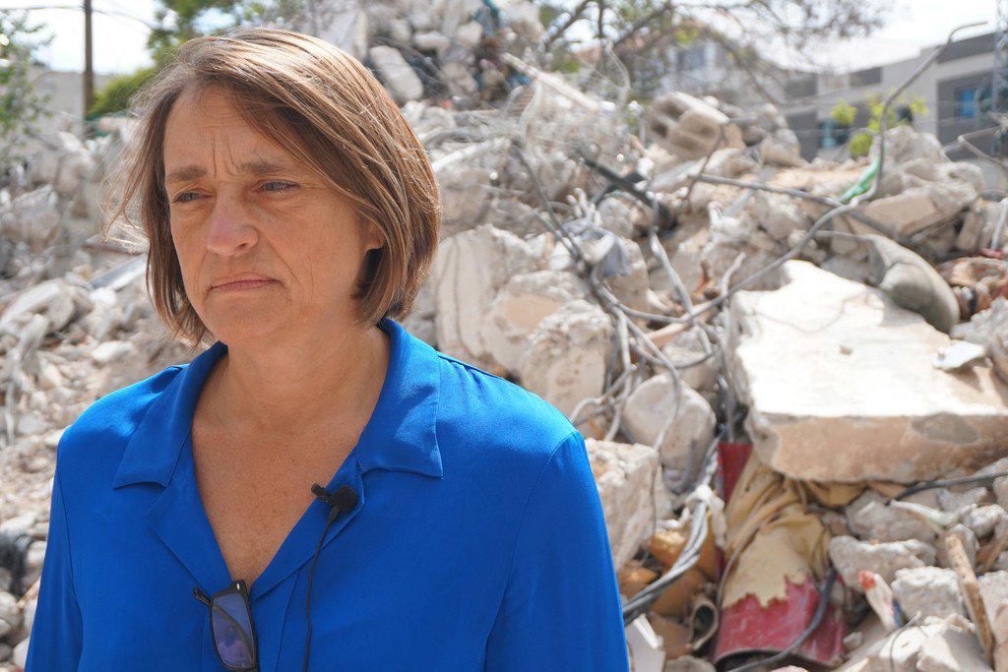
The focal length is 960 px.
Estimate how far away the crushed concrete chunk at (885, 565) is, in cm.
312.5
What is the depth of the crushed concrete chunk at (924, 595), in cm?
285.4
